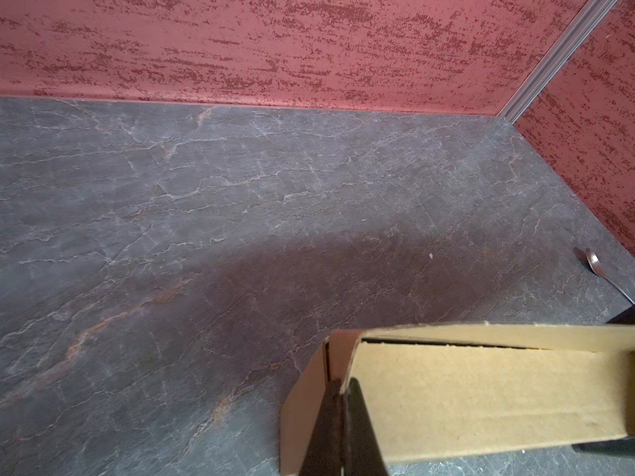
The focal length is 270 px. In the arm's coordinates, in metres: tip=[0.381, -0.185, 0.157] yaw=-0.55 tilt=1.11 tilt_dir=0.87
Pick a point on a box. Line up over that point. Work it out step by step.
Box: pixel (467, 388)
Spot straight below the gripper: (284, 426)
Offset right in the image ≈ 0.062 m
Offset up in the image ≈ 0.006 m
Image right, in the arm's axes = (cos(yaw), sin(yaw)) = (cos(-0.55), sin(-0.55)) = (0.853, -0.523)
Image up, in the arm's axes = (-sin(yaw), cos(yaw)) = (0.523, 0.853)
Move = offset right × image right + offset up × image up = 0.062 × (0.853, -0.523) + 0.006 × (0.523, 0.853) = (0.056, -0.027) m
Target = tip + move = (0.381, -0.185) + (0.056, -0.027) = (0.437, -0.212) m
Length of the move = √(0.056² + (-0.027)²) = 0.062 m
Already lined up (within 0.02 m)? 0.062 ≥ 0.02, so no
